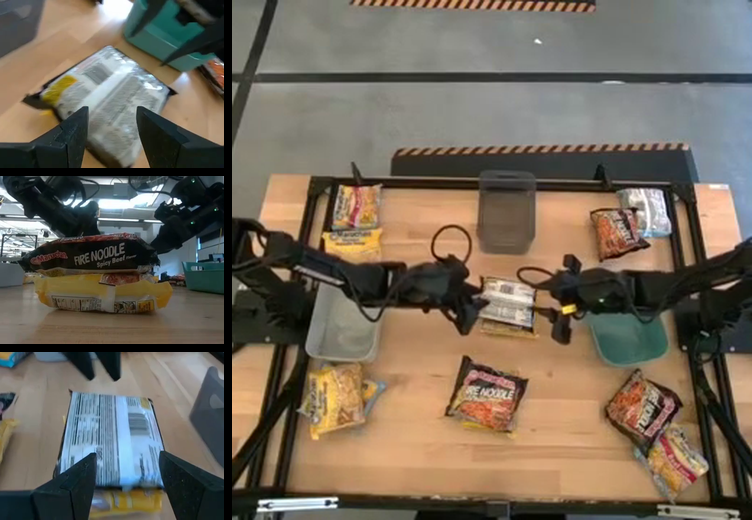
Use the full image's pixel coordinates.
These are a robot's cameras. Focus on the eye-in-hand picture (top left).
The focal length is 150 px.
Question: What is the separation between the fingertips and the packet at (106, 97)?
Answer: 0.045 metres.

